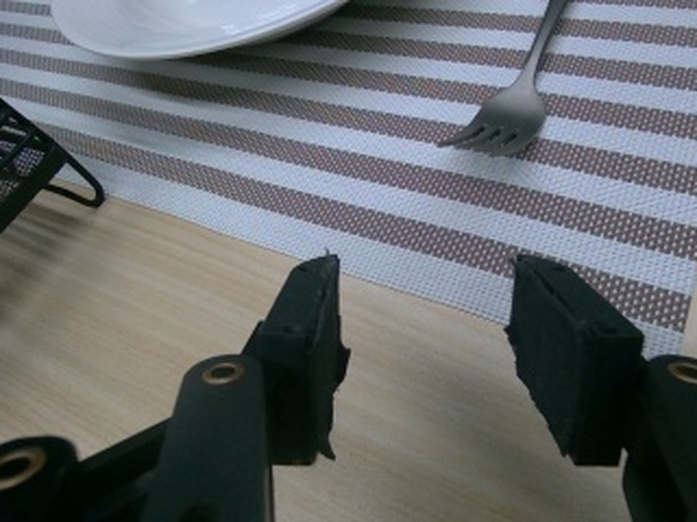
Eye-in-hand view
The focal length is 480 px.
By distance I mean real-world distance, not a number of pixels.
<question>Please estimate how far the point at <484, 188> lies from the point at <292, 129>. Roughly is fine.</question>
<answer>~9 cm</answer>
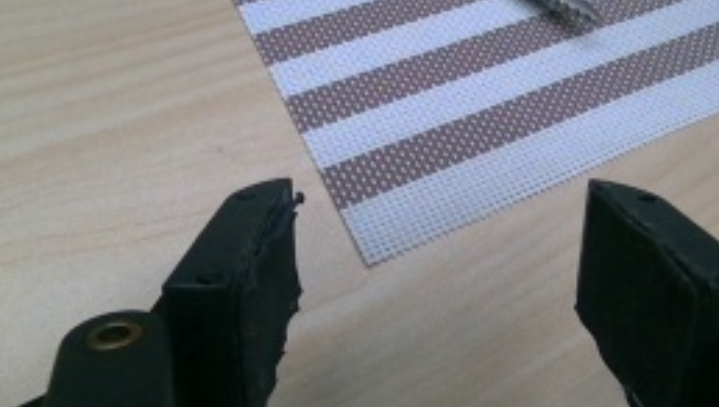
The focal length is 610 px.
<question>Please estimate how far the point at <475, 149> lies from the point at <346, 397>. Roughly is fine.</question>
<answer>~7 cm</answer>
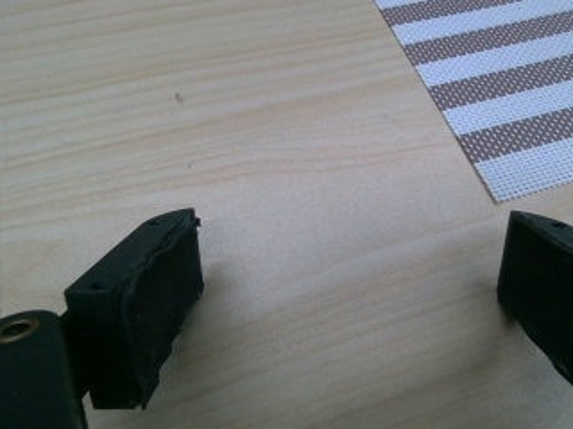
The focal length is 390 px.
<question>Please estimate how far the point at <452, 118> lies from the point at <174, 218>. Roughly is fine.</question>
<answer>~9 cm</answer>
